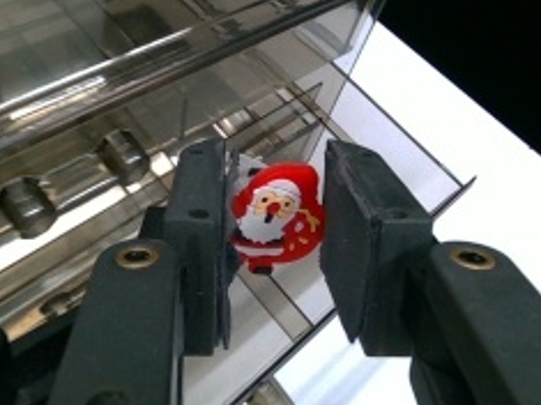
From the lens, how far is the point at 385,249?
8.1cm

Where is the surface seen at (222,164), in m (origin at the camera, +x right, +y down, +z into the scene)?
(-0.010, -0.008, 0.099)

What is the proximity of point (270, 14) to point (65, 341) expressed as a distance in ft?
0.32

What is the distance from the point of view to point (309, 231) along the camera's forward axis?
10.7 centimetres

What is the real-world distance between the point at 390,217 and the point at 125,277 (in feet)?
0.14

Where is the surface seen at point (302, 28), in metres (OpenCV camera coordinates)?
(0.009, -0.050, 0.143)

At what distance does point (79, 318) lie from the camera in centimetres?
6.1

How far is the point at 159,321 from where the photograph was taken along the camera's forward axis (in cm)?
6.1

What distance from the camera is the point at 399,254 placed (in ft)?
0.27

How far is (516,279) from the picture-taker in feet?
0.23

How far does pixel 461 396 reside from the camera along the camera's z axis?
0.234 ft

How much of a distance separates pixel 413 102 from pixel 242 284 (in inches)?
6.12

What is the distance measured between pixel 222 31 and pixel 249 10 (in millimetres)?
12

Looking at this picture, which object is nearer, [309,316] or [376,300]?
[376,300]

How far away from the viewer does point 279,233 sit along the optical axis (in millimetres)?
105

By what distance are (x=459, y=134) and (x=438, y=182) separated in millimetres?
45

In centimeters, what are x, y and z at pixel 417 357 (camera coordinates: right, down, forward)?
(2.3, 2.5, 8.2)

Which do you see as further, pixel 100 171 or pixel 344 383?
pixel 344 383

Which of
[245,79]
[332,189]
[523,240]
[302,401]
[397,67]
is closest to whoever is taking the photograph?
[332,189]

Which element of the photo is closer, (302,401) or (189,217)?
(189,217)

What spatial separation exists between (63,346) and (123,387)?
24 millimetres

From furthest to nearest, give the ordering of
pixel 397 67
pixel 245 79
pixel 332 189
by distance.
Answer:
pixel 397 67 → pixel 245 79 → pixel 332 189

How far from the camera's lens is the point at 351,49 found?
17.8cm
